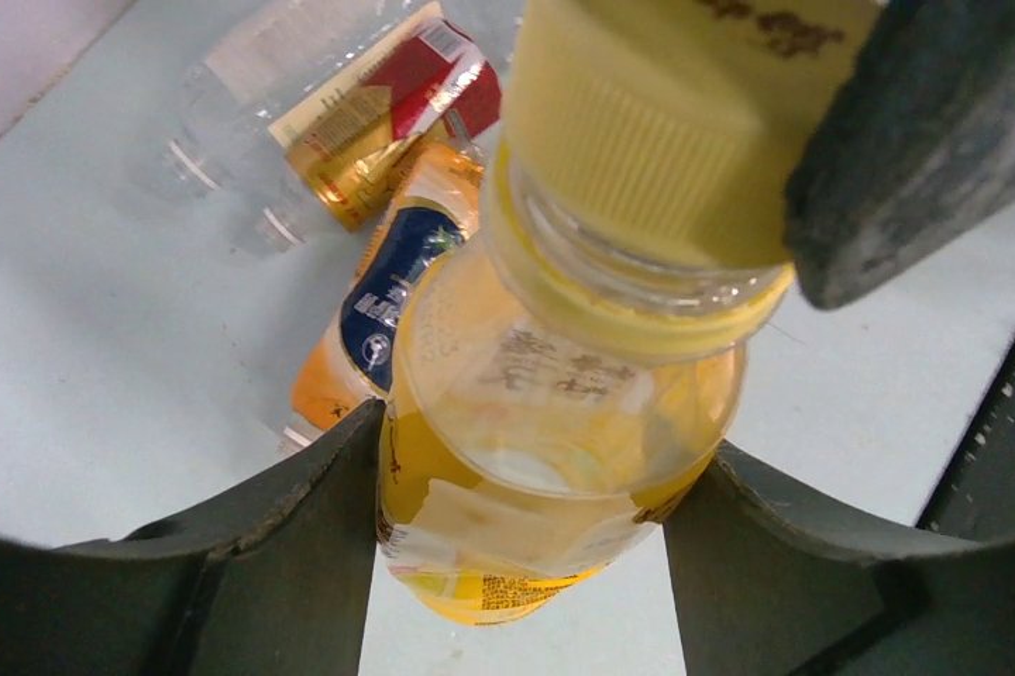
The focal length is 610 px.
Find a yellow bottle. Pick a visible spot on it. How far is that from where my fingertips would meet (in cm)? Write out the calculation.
Where the fingertips would meet: pixel (528, 411), depth ≈ 14.9 cm
Yellow bottle: pixel (577, 324), depth ≈ 7.3 cm
Forward = object depth − fingertip depth = 7.3 − 14.9 = -7.6 cm
Right of the fingertips ≈ 0.7 cm
Down from the fingertips ≈ -1.9 cm
Total distance = √(forward² + right² + down²) = √((-7.6)² + 0.7² + (-1.9)²) = 7.9 cm
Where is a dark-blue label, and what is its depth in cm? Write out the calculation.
Pixel: (423, 233)
Opposite edges: (356, 365), (435, 209)
Apparent span = √((435 − 356)² + (365 − 209)²) = 175 px
True span ≈ 10.0 cm
Depth = focal length × true span / apparent span = 610 × 10.0 / 175 = 34.9 cm
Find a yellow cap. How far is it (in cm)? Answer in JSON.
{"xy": [668, 95], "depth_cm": 4.8}
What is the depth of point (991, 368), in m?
0.34
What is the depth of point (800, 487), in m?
0.09
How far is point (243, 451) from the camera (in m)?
0.38
